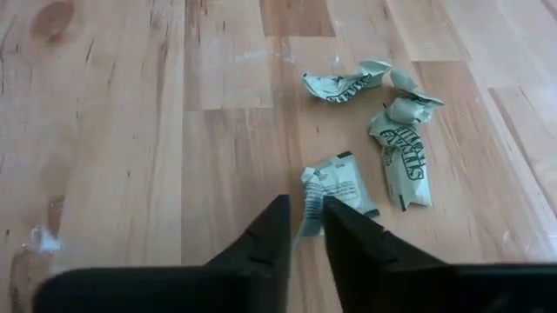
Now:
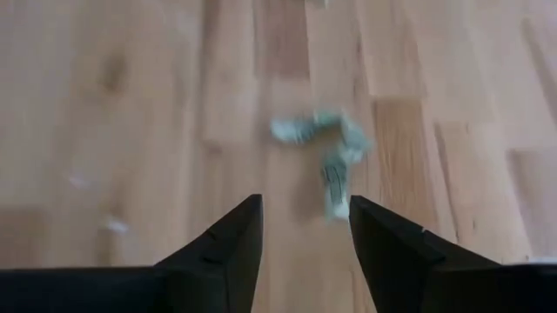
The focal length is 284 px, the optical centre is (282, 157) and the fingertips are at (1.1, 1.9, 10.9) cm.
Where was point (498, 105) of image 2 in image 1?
[547, 70]
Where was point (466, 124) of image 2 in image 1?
[521, 89]
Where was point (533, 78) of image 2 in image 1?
out of view
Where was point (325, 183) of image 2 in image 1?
[386, 151]
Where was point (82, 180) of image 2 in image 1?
out of view
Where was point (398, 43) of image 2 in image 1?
[426, 8]
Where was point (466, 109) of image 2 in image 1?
[516, 74]
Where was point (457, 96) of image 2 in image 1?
[502, 61]
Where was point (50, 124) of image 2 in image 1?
out of view
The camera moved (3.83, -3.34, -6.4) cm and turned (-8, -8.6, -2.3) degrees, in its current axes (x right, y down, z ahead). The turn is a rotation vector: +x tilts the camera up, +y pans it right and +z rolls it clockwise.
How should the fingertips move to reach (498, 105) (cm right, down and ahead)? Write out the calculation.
In image 1: (547, 70)
Lens distortion: small
Corrected for the turn = (547, 70) rotated by (8, 8.6, 2.3) degrees = (667, 18)
Disparity in x = 667 - 498 = 169 px
Pixels from centre = 667 - 282 = 385 px
Depth = (focal length · move right - pixels from centre · move ahead) / disparity = (284 · 3.83 - 385 · (-6.4)) / 169 = (1087.72 - (-2464)) / 169 = 3551.72 / 169 = 21.0 cm
Right of the camera ≈ 16.2 cm
Down from the camera ≈ -3.9 cm
Offset = (right, down, depth) - fingertips = (16.2, -3.9, 21.0) - (1.1, 1.9, 10.9) = (15.1, -5.8, 10.1) cm
Between the fingers? no
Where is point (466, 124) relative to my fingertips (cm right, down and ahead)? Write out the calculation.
In image 1: (521, 89)
Lens distortion: small
Corrected for the turn = (521, 89) rotated by (8, 8.6, 2.3) degrees = (624, 43)
Disparity in x = 624 - 466 = 158 px
Pixels from centre = 624 - 282 = 342 px
Depth = (focal length · move right - pixels from centre · move ahead) / disparity = (284 · 3.83 - 342 · (-6.4)) / 158 = (1087.72 - (-2188.8)) / 158 = 3276.52 / 158 = 20.7 cm
Right of the camera ≈ 13.6 cm
Down from the camera ≈ -2.5 cm
Offset = (right, down, depth) - fingertips = (13.6, -2.5, 20.7) - (1.1, 1.9, 10.9) = (12.5, -4.4, 9.8) cm
Between the fingers? no
